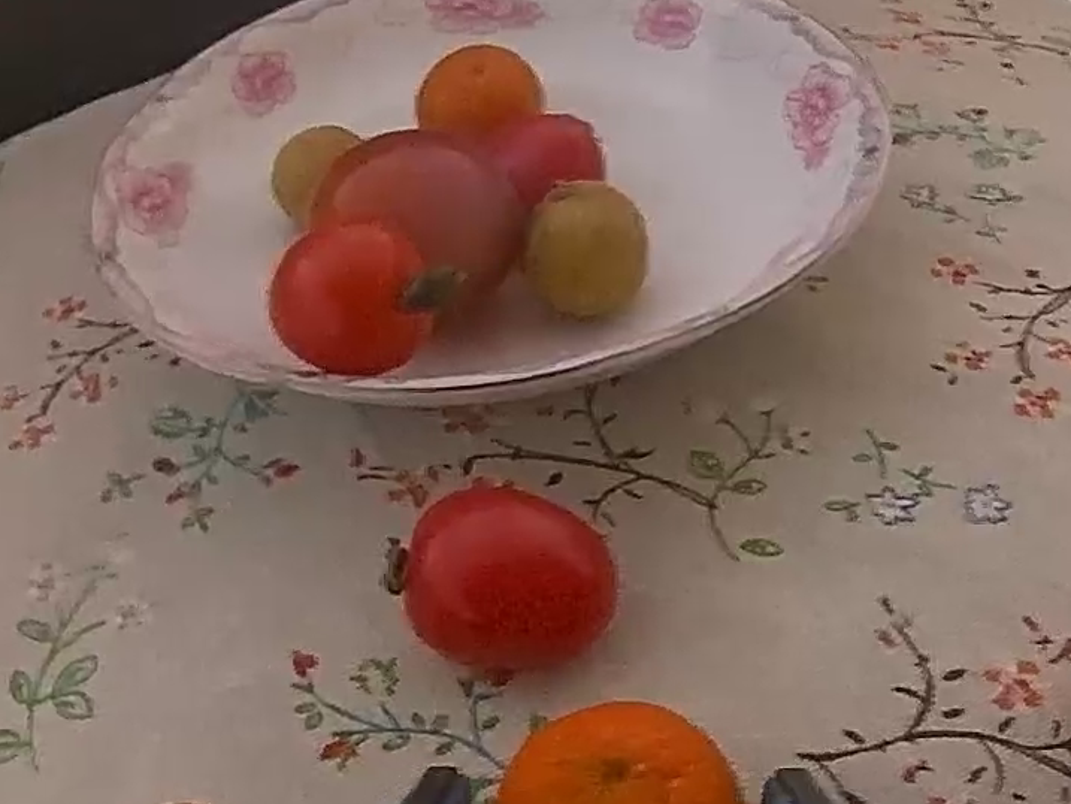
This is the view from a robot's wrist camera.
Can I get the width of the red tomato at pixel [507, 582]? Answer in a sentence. The real-world width of the red tomato at pixel [507, 582] is close to 3.5 centimetres.
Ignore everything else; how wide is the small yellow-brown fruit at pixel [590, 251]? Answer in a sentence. For the small yellow-brown fruit at pixel [590, 251], the width is 2.5 centimetres.
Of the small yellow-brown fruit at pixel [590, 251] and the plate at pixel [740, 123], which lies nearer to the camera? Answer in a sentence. Comparing the small yellow-brown fruit at pixel [590, 251] with the plate at pixel [740, 123], the nearer to the camera is the small yellow-brown fruit.
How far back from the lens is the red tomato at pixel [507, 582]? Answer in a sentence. The distance between the lens and the red tomato at pixel [507, 582] is 17.4 centimetres.
